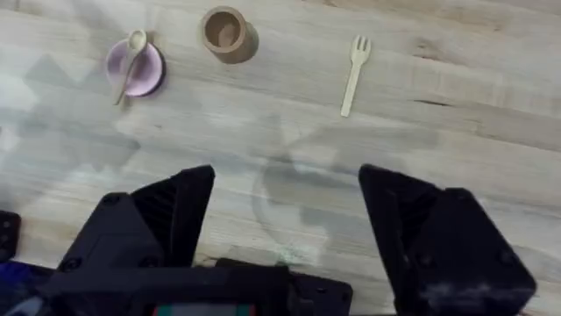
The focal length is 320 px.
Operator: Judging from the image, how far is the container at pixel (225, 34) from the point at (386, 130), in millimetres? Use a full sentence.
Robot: A straight line from the container at pixel (225, 34) to the point at (386, 130) would be 259 millimeters long.
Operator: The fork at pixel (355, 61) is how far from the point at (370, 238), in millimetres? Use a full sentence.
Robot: The Euclidean distance from the point at (370, 238) to the fork at pixel (355, 61) measures 250 millimeters.
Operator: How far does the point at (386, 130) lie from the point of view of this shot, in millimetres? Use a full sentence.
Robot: Relative to the camera, the point at (386, 130) sits at a depth of 451 millimeters.
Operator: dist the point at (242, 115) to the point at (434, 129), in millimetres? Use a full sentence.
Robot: The distance from the point at (242, 115) to the point at (434, 129) is 270 millimeters.
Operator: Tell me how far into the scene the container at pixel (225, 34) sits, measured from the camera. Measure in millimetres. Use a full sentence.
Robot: The camera is separated from the container at pixel (225, 34) by 440 millimeters.
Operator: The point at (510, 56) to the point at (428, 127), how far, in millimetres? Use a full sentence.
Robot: The point at (510, 56) and the point at (428, 127) sit about 147 millimeters from each other.
